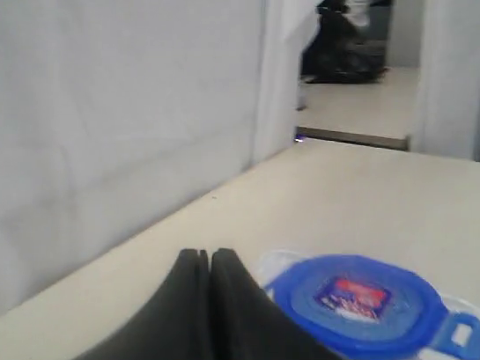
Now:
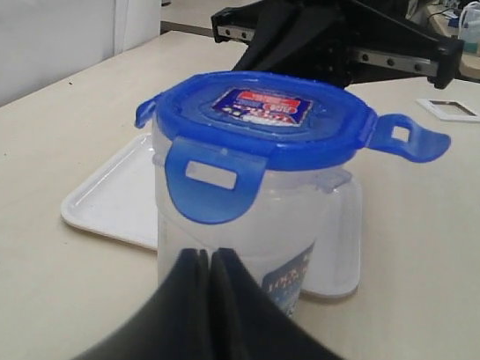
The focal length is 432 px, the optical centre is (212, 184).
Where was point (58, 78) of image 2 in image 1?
[205, 191]
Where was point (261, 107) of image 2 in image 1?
[351, 299]
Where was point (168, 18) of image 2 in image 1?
[305, 124]
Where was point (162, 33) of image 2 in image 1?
[297, 140]
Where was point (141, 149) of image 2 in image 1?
[270, 265]
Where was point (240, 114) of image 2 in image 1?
[334, 307]
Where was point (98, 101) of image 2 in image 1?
[236, 215]
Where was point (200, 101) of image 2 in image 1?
[306, 288]
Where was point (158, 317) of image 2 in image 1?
on the gripper
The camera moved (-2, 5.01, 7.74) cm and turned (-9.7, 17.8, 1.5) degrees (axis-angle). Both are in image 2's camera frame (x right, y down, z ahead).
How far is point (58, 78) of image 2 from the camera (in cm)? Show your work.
Match in image 1: (205, 191)
Lens distortion: small
With the camera's turn undone = (205, 191) rotated by (9.7, -17.8, -1.5) degrees = (63, 117)
Disparity in y = 117 - 78 = 39 px
Pixels from centre = 117 - 184 = -67 px
Depth = (focal length * move down - pixels from centre * move ahead) / disparity = (432 * 5.01 - (-67) * 7.74) / 39 = (2164.32 - (-518.58)) / 39 = 2682.9 / 39 = 68.8 cm
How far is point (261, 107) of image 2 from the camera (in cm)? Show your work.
Match in image 1: (351, 299)
Lens distortion: small
With the camera's turn undone = (351, 299) rotated by (9.7, -17.8, -1.5) degrees = (212, 218)
Disparity in y = 218 - 107 = 111 px
Pixels from centre = 218 - 184 = 34 px
Depth = (focal length * move down - pixels from centre * move ahead) / disparity = (432 * 5.01 - 34 * 7.74) / 111 = (2164.32 - 263.16) / 111 = 1901.16 / 111 = 17.1 cm
